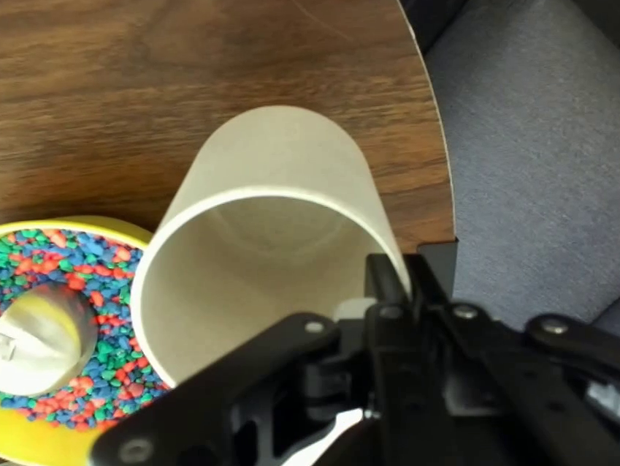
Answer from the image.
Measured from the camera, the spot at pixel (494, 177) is 104 centimetres away.
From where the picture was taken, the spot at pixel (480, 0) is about 115 centimetres away.
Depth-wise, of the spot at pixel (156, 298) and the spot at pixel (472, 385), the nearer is the spot at pixel (472, 385).
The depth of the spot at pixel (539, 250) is 113 centimetres.
